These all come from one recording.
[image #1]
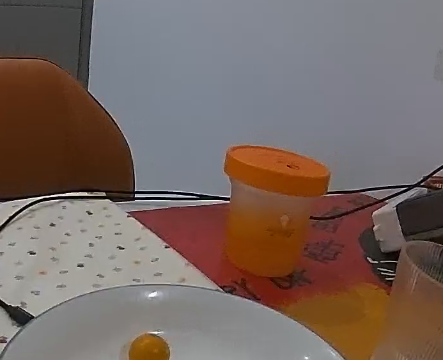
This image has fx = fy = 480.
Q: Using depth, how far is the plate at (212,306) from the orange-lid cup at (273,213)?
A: ~13.9 cm
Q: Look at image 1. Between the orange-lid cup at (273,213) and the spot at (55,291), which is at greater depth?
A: The orange-lid cup at (273,213)
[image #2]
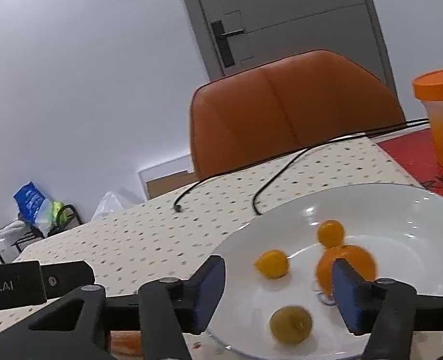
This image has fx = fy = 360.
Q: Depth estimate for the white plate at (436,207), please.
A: ~24.2 cm
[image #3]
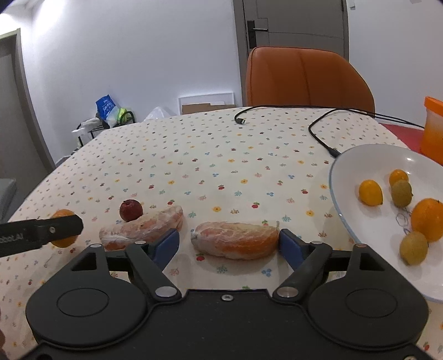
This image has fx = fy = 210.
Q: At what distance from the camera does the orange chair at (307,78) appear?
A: ~55.8 cm
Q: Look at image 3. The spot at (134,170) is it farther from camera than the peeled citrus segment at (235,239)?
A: Yes
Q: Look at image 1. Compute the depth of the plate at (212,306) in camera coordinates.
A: ~31.1 cm
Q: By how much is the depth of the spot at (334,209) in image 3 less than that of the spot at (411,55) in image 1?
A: 59.2 cm
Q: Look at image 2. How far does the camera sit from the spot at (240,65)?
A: ~166.1 cm
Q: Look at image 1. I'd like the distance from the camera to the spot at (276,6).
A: ~100.2 cm
